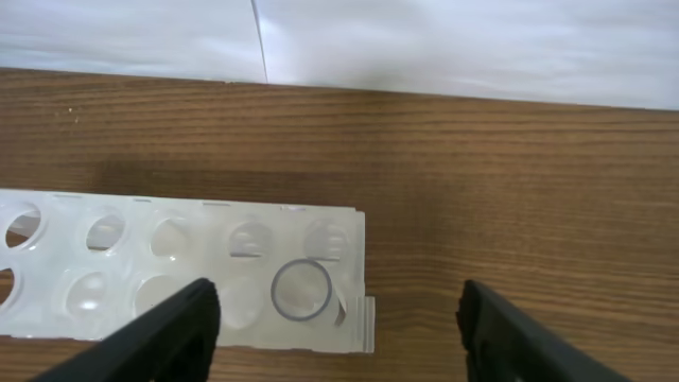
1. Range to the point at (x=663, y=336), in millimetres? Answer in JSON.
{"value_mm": 217}
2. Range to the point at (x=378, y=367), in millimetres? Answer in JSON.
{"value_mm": 203}
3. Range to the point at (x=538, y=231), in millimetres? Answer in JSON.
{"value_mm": 243}
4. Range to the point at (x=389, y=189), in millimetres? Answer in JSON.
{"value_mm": 252}
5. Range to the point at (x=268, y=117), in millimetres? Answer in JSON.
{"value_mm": 273}
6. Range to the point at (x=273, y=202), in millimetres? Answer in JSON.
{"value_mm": 242}
